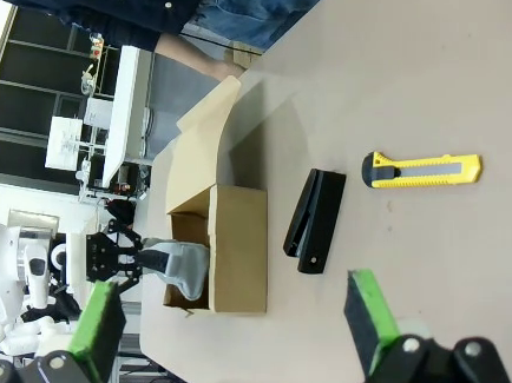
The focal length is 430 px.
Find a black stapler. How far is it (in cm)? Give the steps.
Pixel: (314, 219)
Edges: (300, 271), (326, 171)
Span in pixels = √((326 − 300)² + (271 − 171)²) = 103 px
Real span ≈ 11.8 cm
Distance = focal length × real span ÷ span in pixels = 430 × 11.8 ÷ 103 = 49.3 cm
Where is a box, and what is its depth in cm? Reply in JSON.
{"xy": [217, 216], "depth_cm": 59.3}
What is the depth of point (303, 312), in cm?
50.2
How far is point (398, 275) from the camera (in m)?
0.373
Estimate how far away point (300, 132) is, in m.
0.578
